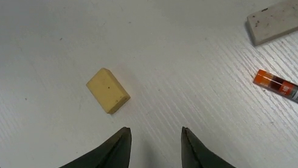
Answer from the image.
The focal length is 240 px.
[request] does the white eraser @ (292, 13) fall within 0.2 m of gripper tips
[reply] Yep.
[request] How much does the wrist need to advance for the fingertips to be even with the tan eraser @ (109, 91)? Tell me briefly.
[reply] 0.051 m more.
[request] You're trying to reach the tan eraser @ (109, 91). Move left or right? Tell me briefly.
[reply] That's left.
